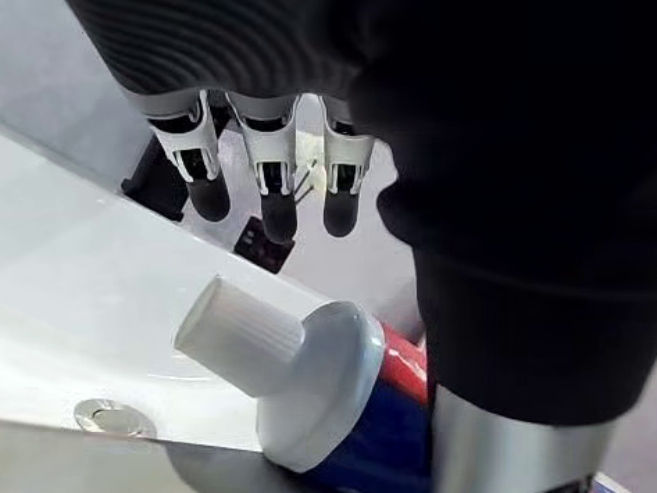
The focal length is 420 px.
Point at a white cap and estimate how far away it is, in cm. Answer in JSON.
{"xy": [259, 339], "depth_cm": 11.3}
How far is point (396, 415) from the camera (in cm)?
10.4
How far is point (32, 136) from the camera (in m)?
0.355
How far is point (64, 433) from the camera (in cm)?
9.1
